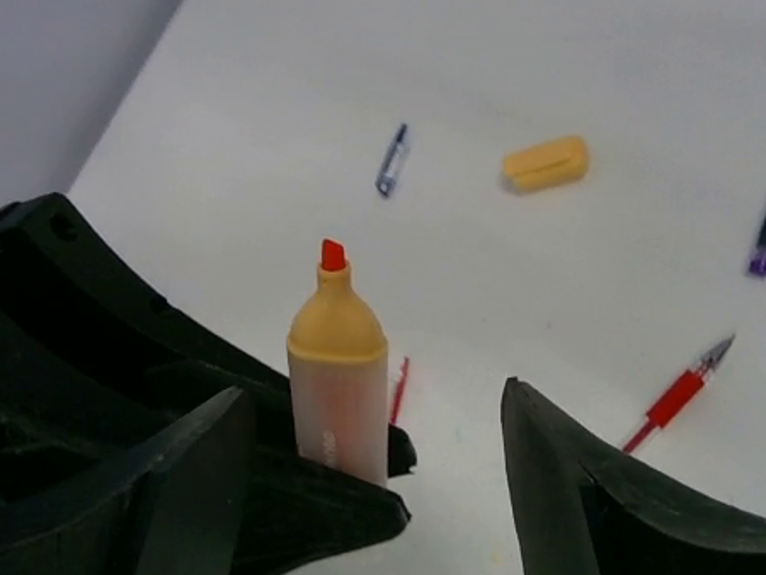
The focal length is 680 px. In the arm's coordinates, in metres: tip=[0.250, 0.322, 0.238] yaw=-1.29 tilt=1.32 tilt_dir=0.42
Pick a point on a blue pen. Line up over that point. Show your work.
Blue pen: at (399, 147)
Spot straight below the gripper: (605, 507)
Offset right in the picture ≈ -0.098 m
Offset up in the picture ≈ 0.233 m
Picture right, in the arm's axes = (cos(yaw), sin(yaw)) = (cos(-1.29), sin(-1.29)) = (0.277, -0.961)
Picture up, in the arm's axes = (-sin(yaw), cos(yaw)) = (0.961, 0.277)
Move = offset right × picture right + offset up × picture up = -0.098 × (0.277, -0.961) + 0.233 × (0.961, 0.277) = (0.197, 0.159) m
New position = tip + move = (0.250, 0.322) + (0.197, 0.159) = (0.447, 0.481) m
Length of the move = √(0.197² + 0.159²) = 0.253 m
Lined up to begin with (within 0.02 m)? 0.253 ≥ 0.02, so no
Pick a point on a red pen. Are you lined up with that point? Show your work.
Red pen: at (690, 383)
Spot straight below the gripper: (605, 507)
Offset right in the picture ≈ 0.048 m
Offset up in the picture ≈ 0.050 m
Picture right, in the arm's axes = (cos(yaw), sin(yaw)) = (cos(-1.29), sin(-1.29)) = (0.277, -0.961)
Picture up, in the arm's axes = (-sin(yaw), cos(yaw)) = (0.961, 0.277)
Move = offset right × picture right + offset up × picture up = 0.048 × (0.277, -0.961) + 0.050 × (0.961, 0.277) = (0.061, -0.032) m
New position = tip + move = (0.250, 0.322) + (0.061, -0.032) = (0.311, 0.290) m
Length of the move = √(0.061² + (-0.032)²) = 0.069 m
Lined up (within 0.02 m)? 0.069 ≥ 0.02, so no
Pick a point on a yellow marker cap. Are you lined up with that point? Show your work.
Yellow marker cap: at (557, 162)
Spot straight below the gripper: (605, 507)
Offset right in the picture ≈ 0.004 m
Offset up in the picture ≈ 0.177 m
Picture right, in the arm's axes = (cos(yaw), sin(yaw)) = (cos(-1.29), sin(-1.29)) = (0.277, -0.961)
Picture up, in the arm's axes = (-sin(yaw), cos(yaw)) = (0.961, 0.277)
Move = offset right × picture right + offset up × picture up = 0.004 × (0.277, -0.961) + 0.177 × (0.961, 0.277) = (0.171, 0.045) m
New position = tip + move = (0.250, 0.322) + (0.171, 0.045) = (0.421, 0.367) m
Length of the move = √(0.171² + 0.045²) = 0.177 m
Lined up (within 0.02 m)? 0.177 ≥ 0.02, so no
